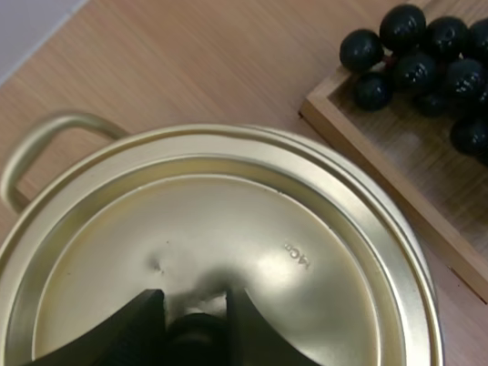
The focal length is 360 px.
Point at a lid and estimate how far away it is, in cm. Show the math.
Pixel: (191, 212)
Endpoints: (6, 241), (432, 292)
Apparent size = √((432 - 6)² + (292 - 241)²) = 429 px
True size ≈ 16.3 cm
Distance from the camera = focal length · true size / apparent size = 360 · 16.3 / 429 = 13.7 cm
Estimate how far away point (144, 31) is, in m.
0.225
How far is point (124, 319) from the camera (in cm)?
9.9
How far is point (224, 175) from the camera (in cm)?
14.4
